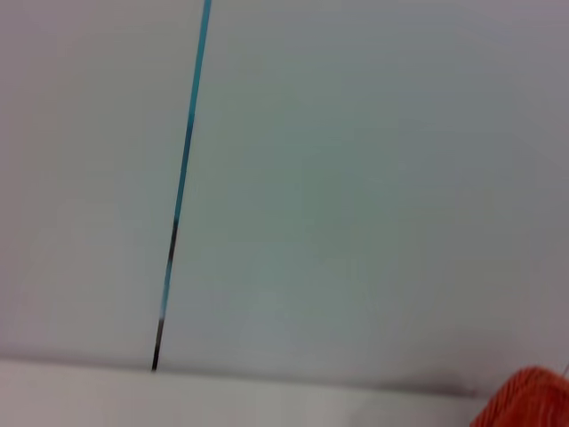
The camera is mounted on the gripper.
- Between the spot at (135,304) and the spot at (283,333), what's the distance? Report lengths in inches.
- As the crow flies, the spot at (135,304) to the spot at (283,333) is 5.3 in.
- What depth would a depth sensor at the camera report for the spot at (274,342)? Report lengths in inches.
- Seen from the camera, the spot at (274,342) lies at a depth of 19.8 in.
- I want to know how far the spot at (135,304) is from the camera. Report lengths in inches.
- The spot at (135,304) is at a depth of 18.0 in.
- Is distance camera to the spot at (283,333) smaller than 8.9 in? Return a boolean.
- false
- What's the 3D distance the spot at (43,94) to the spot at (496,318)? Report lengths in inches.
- A straight line from the spot at (43,94) to the spot at (496,318) would be 17.3 in long.
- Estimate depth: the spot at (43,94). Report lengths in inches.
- In this image, the depth of the spot at (43,94) is roughly 14.3 in.
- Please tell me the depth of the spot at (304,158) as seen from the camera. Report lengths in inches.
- From the lens, the spot at (304,158) is about 16.4 in away.
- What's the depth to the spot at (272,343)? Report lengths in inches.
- The distance between the lens and the spot at (272,343) is 19.8 in.
